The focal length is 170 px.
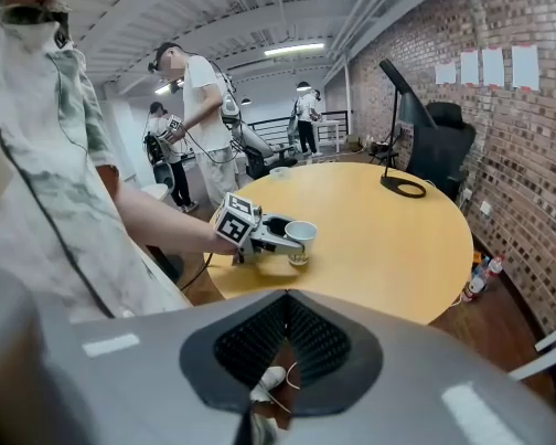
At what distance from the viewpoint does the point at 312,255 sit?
1.377 ft

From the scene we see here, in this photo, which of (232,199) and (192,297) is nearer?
(232,199)

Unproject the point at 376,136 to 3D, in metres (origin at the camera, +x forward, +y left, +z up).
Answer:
(2.628, -1.889, 1.643)

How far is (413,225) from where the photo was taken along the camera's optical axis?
1.365 feet

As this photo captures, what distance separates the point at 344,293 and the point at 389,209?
0.366 m

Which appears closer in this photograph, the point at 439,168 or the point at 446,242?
the point at 446,242

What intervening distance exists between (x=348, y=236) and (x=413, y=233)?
196 mm

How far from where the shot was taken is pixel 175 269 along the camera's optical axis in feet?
4.646

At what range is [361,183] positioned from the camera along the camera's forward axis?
686 mm

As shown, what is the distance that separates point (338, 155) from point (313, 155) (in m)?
0.549

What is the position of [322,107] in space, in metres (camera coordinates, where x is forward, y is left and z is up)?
(4.372, -1.352, 3.573)

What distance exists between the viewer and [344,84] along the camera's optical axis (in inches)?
130.50

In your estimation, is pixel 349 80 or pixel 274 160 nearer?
pixel 274 160

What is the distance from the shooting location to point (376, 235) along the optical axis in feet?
1.393

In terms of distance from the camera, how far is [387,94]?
6.071 ft

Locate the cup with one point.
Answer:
[301,236]

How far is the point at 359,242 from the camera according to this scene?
42.1 cm

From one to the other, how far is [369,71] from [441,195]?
10.956 ft
